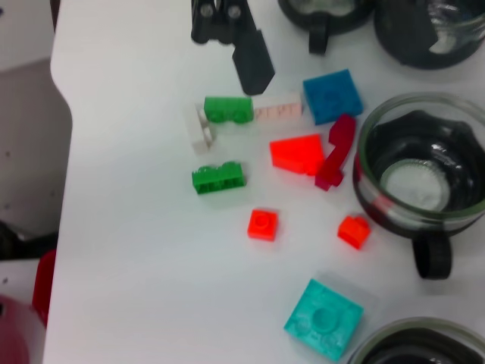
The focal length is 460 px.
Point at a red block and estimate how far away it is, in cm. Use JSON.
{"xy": [300, 155], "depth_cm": 28.4}
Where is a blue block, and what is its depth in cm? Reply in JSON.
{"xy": [323, 320], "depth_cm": 24.2}
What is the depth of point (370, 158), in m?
0.270
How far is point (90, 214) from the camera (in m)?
0.298
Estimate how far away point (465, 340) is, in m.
0.213
